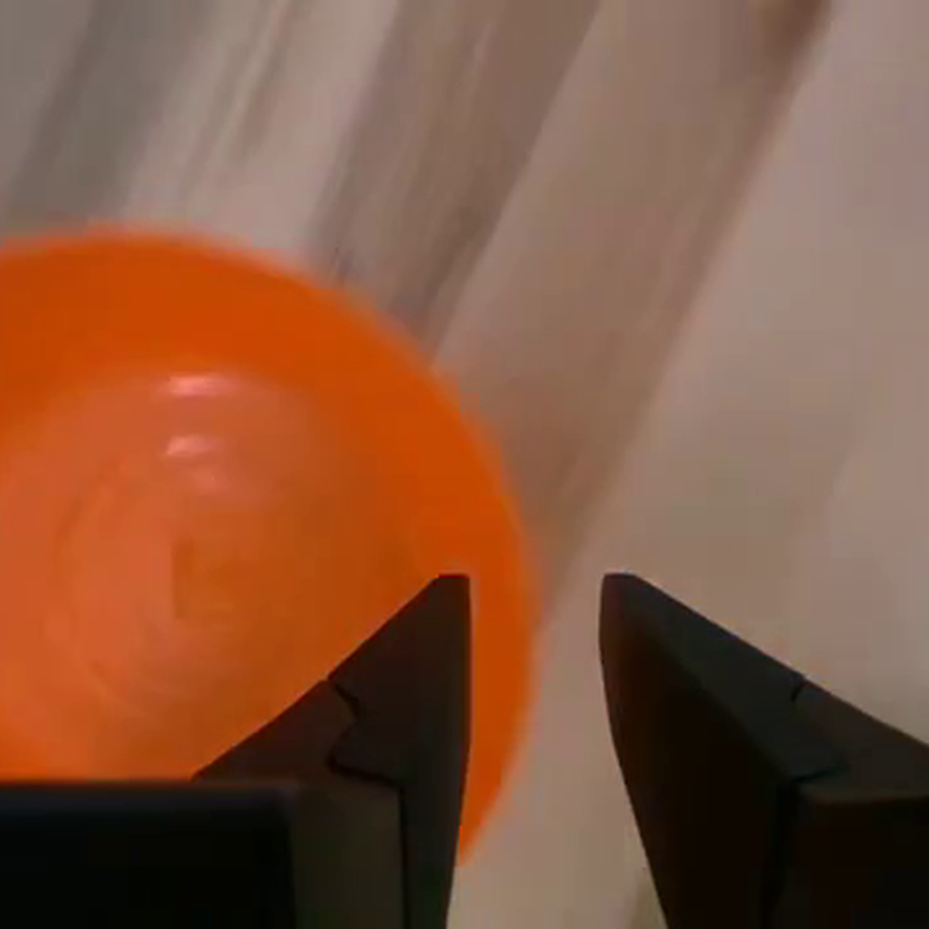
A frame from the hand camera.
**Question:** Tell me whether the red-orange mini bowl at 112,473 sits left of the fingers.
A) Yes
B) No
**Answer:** A

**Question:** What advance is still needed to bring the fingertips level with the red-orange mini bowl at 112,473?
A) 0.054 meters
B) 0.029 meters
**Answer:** A

